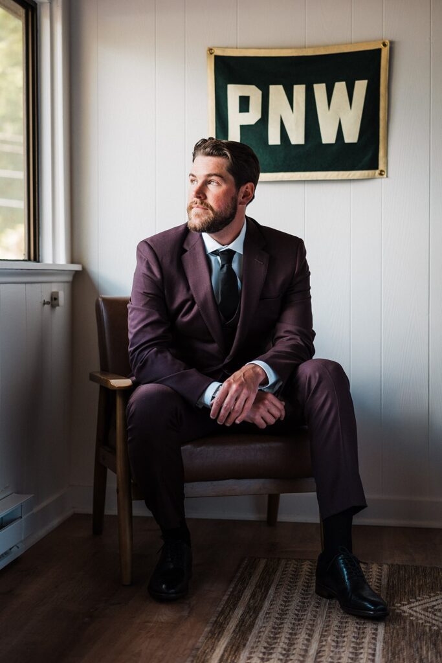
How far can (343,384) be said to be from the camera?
7.10 ft

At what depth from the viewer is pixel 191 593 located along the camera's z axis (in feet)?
7.04

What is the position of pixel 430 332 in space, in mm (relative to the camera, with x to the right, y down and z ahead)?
(798, 4, 2793)

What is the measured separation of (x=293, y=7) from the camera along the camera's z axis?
9.16 ft

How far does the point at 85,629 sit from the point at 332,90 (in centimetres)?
205

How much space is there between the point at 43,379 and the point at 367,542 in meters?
1.33

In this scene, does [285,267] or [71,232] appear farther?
[71,232]

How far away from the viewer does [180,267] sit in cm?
244

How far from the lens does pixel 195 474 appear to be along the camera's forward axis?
2146mm

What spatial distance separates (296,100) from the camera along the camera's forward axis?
2799 mm

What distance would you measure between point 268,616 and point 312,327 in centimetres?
114

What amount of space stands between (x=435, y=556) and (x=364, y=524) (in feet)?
1.36

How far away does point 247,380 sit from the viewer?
2.17 meters

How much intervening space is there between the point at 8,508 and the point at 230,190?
1.25 metres

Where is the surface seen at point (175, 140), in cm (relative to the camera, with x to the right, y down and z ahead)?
(-18, -76, 290)

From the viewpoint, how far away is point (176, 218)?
9.57ft

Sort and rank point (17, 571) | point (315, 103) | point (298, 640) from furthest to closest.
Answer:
point (315, 103) → point (17, 571) → point (298, 640)

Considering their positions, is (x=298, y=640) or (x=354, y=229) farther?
(x=354, y=229)

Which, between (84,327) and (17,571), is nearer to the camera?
(17,571)

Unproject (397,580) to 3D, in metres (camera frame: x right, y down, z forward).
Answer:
(0.54, 0.76, 2.25)

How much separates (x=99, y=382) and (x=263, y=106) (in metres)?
1.23

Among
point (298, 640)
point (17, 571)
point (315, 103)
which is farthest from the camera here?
point (315, 103)

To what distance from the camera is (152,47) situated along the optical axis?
2898mm
